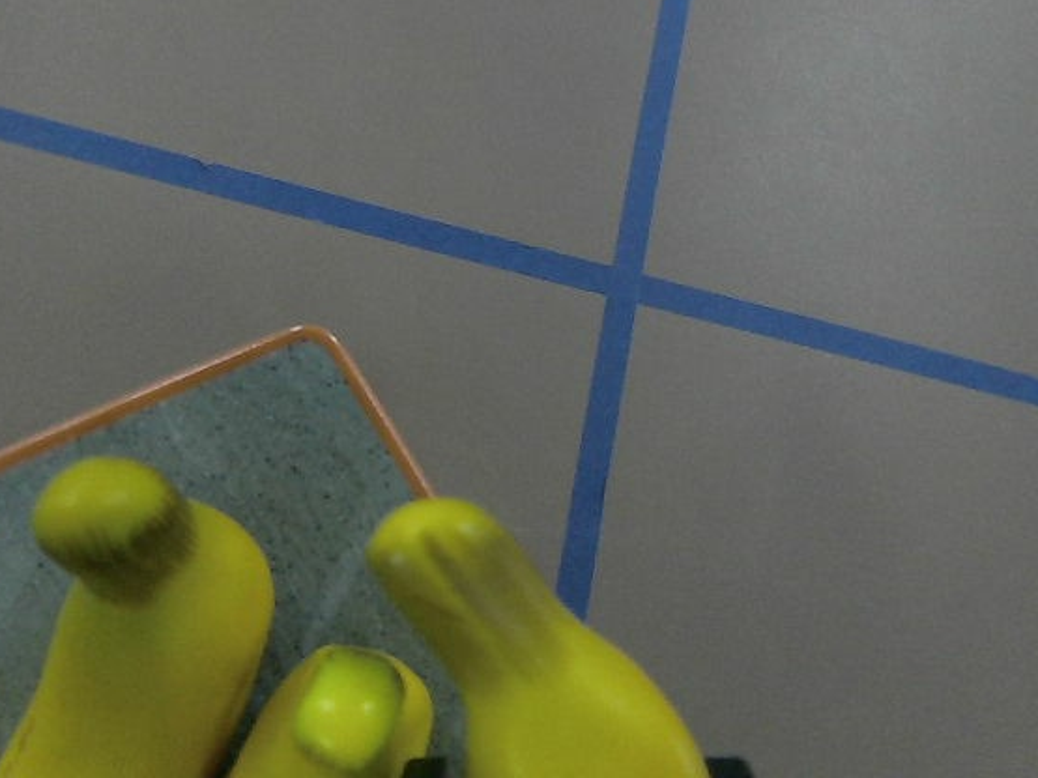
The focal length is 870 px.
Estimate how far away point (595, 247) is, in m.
0.28
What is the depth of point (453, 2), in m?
0.29
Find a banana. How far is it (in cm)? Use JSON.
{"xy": [167, 610], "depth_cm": 13.6}
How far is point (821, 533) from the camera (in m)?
0.27
